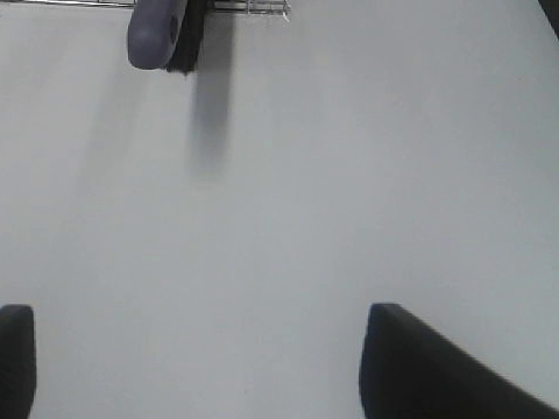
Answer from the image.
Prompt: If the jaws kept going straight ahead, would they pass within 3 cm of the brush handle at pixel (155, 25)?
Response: No.

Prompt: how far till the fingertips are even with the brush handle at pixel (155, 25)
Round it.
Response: 10 in in the pointing direction.

